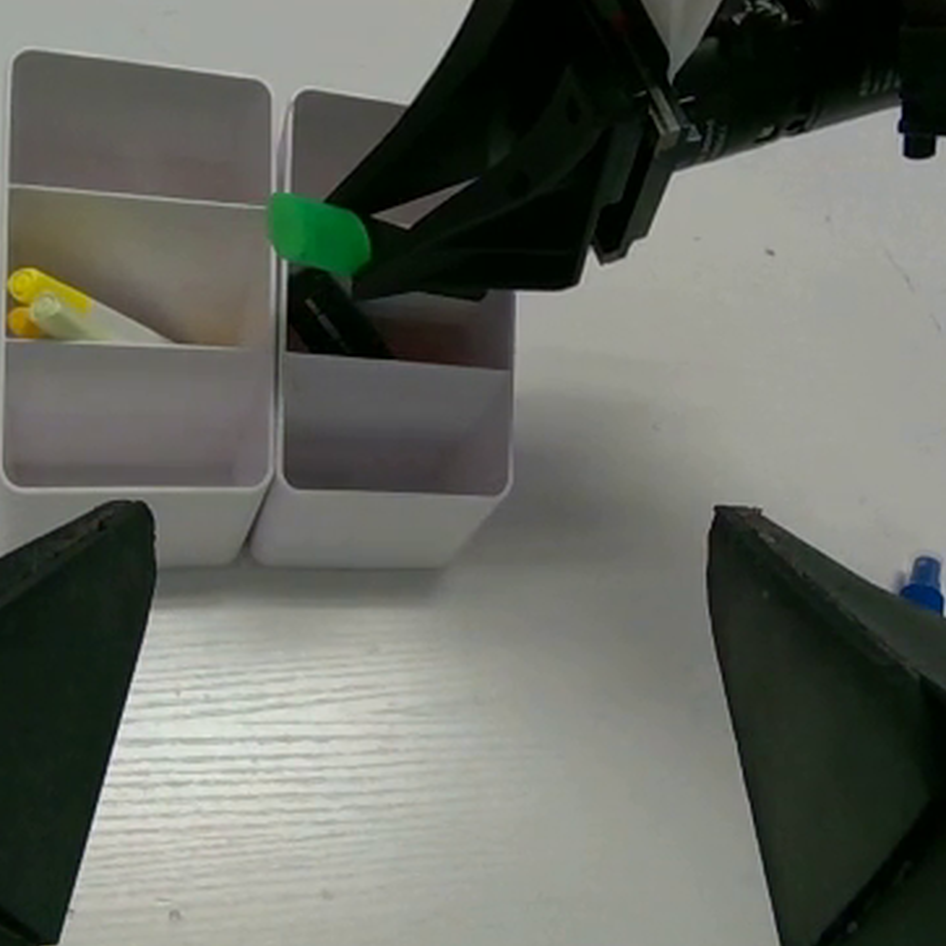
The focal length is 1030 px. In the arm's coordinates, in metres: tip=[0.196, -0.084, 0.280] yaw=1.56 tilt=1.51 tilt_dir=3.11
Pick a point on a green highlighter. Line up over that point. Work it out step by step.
Green highlighter: at (311, 233)
Where the gripper would land: (175, 883)
Gap right in the picture ≈ -0.006 m, ignoring height (the point only appears right of the landing spot because of the viewpoint)
Gap up in the picture ≈ 0.158 m
Picture right, in the arm's axes = (cos(yaw), sin(yaw)) = (cos(1.56), sin(1.56)) = (0.011, 1.000)
Picture up, in the arm's axes = (-sin(yaw), cos(yaw)) = (-1.000, 0.011)
Move = gap right * picture right + gap up * picture up = -0.006 * (0.011, 1.000) + 0.158 * (-1.000, 0.011) = (-0.158, -0.004) m
Goal = tip + move = (0.196, -0.084) + (-0.158, -0.004) = (0.038, -0.088) m
Length of the move = sqrt((-0.158)^2 + (-0.004)^2) = 0.158 m
Lined up already (within 0.02 m)? 0.158 >= 0.02, so no
